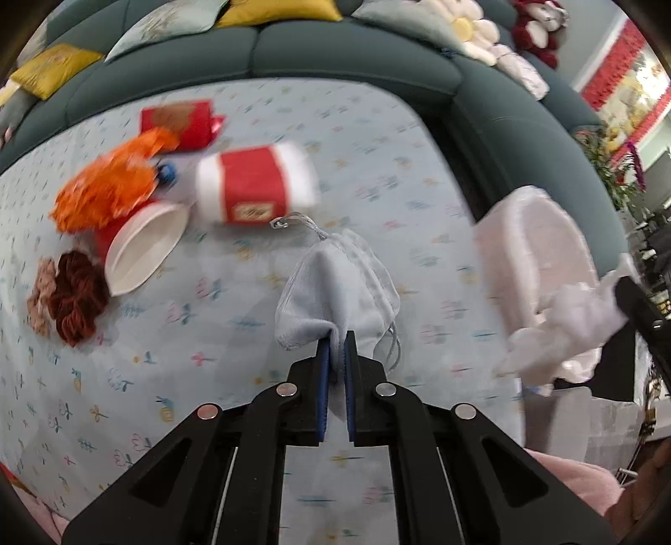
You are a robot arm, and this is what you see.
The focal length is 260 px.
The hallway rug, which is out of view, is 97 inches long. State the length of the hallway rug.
The hallway rug is 97 inches long.

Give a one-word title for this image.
Tidying

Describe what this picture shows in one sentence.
A black two-fingered gripper holds a pale grey drawstring pouch over a patterned table with paper cups, an orange wrapper and scrunchies on it, in front of a curved green sofa with cushions.

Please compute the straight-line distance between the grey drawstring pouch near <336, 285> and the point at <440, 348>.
The grey drawstring pouch near <336, 285> and the point at <440, 348> sit about 11.1 centimeters from each other.

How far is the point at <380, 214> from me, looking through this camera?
The camera is separated from the point at <380, 214> by 22.5 centimeters.

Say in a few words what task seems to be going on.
Clearing items off a table

